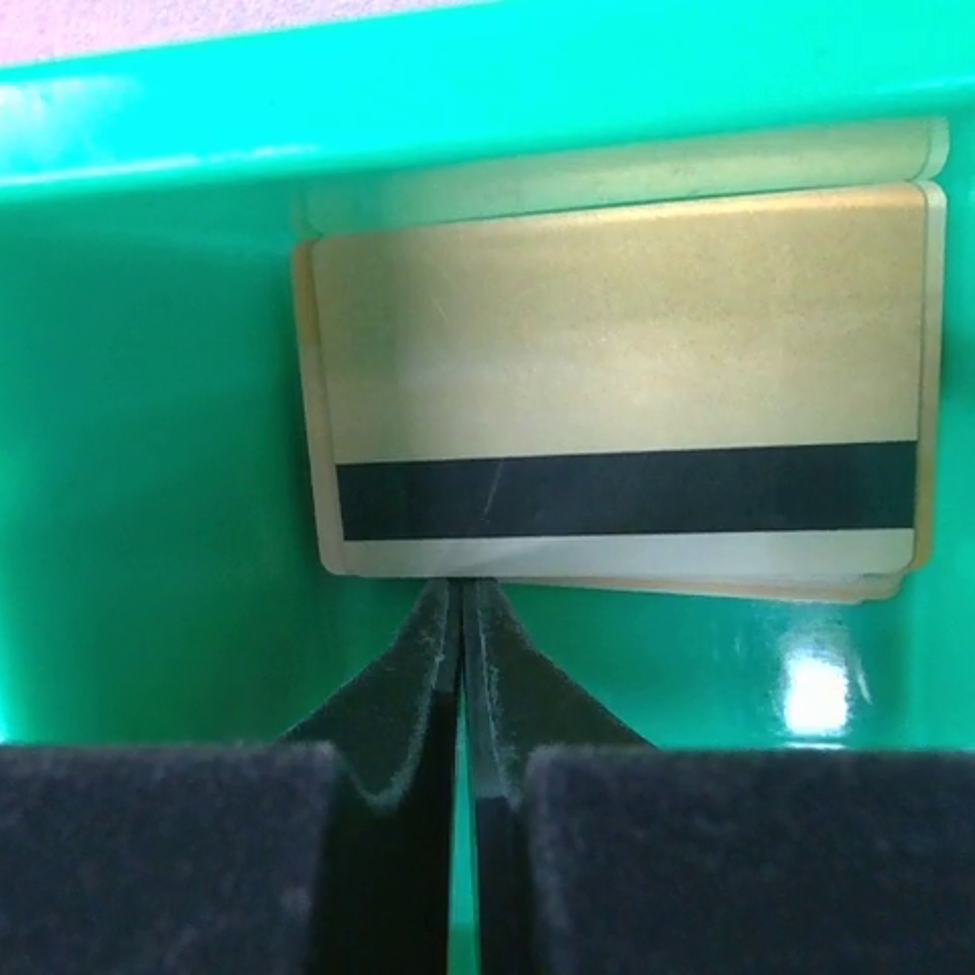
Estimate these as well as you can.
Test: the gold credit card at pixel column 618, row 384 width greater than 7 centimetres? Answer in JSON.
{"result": false}
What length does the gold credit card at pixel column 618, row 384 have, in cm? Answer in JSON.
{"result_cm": 8.6}
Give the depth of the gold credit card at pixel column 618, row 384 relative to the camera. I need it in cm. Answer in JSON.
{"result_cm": 12.2}
